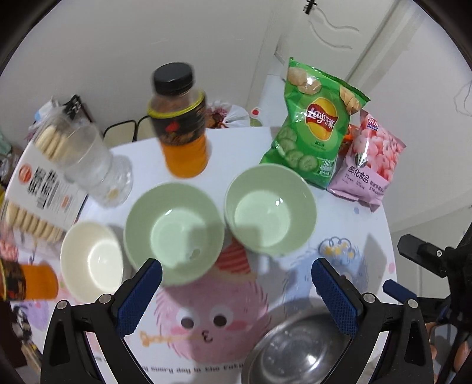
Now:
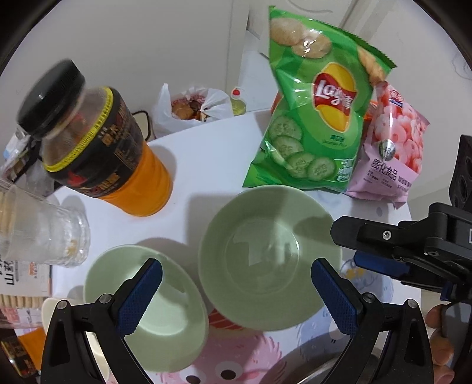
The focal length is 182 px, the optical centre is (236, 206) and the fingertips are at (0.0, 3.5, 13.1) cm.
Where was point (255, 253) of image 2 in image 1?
[257, 215]
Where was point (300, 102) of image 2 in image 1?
[297, 119]
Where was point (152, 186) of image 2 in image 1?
[199, 154]
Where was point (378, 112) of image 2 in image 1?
[358, 133]
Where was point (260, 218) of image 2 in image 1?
[264, 189]
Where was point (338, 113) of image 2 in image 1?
[321, 128]
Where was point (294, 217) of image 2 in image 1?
[288, 192]
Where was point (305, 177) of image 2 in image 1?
[297, 168]
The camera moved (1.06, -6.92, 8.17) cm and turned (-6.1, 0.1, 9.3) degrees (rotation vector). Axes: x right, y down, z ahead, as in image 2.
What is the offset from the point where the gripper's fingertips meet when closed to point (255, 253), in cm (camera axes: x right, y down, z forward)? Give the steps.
Match in image 1: (257, 215)
Lens distortion: small
With the camera's turn undone = (257, 215) rotated by (6.1, -0.1, -9.3) degrees = (256, 192)
Shift in y = 192 − 253 = -61 px
Pixels from centre = 192 − 206 = -14 px
Depth = (focal length × move down − pixels from centre × move ahead) ÷ shift = (182 × (-6.92) − (-14) × 8.17) ÷ (-61) = (-1259.44 − (-114.38)) ÷ (-61) = -1145.06 ÷ (-61) = 18.8 cm
Right of the camera = (x − centre x) × depth ÷ focal length = (255 − 236) × 18.8 ÷ 182 = 2.0 cm
Down from the camera = (y − centre y) × depth ÷ focal length = (253 − 206) × 18.8 ÷ 182 = 4.9 cm
From the fingertips = (right, down, depth) − fingertips = (2.0, 4.9, 18.8) − (0.0, 3.5, 13.1) = (2.0, 1.4, 5.7) cm
Between the fingers? no
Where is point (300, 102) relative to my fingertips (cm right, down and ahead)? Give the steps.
Match in image 1: (297, 119)
Lens distortion: too large to triangulate
Estimated depth ≈ 11.3 cm
Right of the camera ≈ 4.7 cm
Down from the camera ≈ -7.7 cm
From the fingertips = (right, down, depth) − fingertips = (4.7, -7.7, 11.3) − (0.0, 3.5, 13.1) = (4.7, -11.2, -1.8) cm
Between the fingers? no
